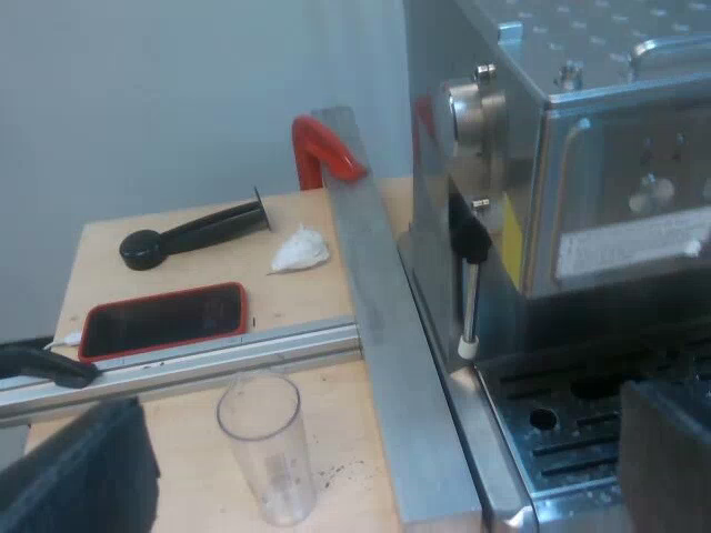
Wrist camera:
The crumpled tissue located at (300, 251) is at a depth of 26.9 inches.
The z-distance from the camera to the tabletop located at (333, 455) is 20.4 inches.
Of the espresso machine located at (554, 222) and the cross rail located at (222, 353), the one sitting further away is the cross rail.
The segment joining the cross rail located at (222, 353) and the beam located at (378, 333) has a length of 5.5 inches.
